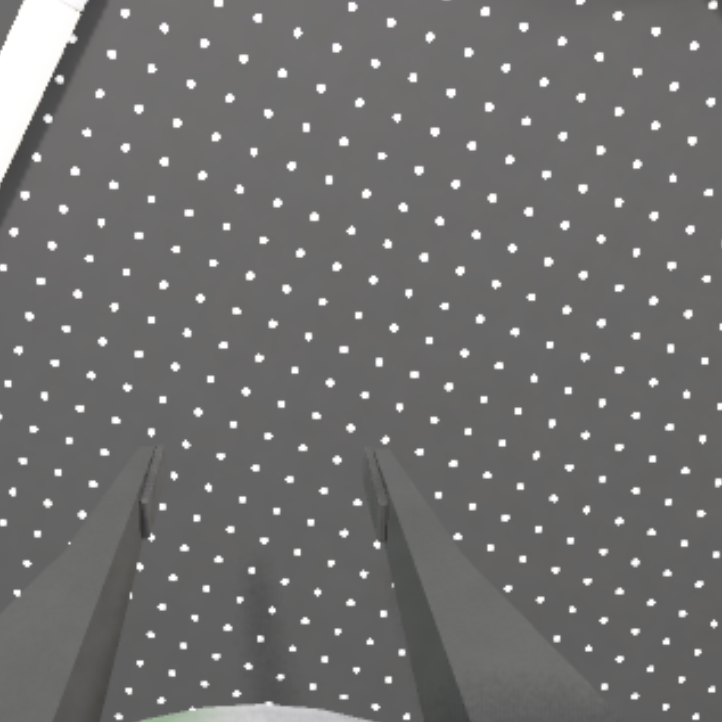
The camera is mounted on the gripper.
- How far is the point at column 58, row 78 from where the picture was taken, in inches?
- Maybe 8.7 in.
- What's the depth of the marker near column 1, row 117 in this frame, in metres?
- Depth: 0.207 m.
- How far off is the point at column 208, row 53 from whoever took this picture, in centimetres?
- I'd estimate 22.5 cm.
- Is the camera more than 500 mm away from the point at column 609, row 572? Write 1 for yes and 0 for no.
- 0
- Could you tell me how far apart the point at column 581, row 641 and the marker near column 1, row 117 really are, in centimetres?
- Just about 30.0 cm.
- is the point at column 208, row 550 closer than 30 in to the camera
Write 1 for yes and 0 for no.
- 1
